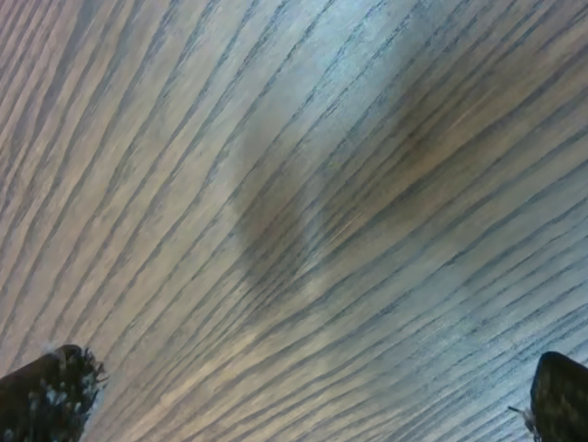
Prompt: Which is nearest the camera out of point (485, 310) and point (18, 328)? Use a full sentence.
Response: Out of point (485, 310) and point (18, 328), closest to the camera is point (485, 310).

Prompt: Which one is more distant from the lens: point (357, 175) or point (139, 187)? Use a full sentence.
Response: Between point (357, 175) and point (139, 187), the one lying at greater depth is point (139, 187).

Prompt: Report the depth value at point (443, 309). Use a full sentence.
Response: The camera sees point (443, 309) at a depth of 155 mm.

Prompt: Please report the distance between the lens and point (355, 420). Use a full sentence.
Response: The distance from the camera to point (355, 420) is 183 mm.

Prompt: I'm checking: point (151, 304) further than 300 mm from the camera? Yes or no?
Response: No.

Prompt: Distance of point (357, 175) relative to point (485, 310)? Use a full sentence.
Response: Point (485, 310) and point (357, 175) are 65 mm apart.

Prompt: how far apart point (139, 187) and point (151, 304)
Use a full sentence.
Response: The estimated distance from point (151, 304) to point (139, 187) is 51 mm.

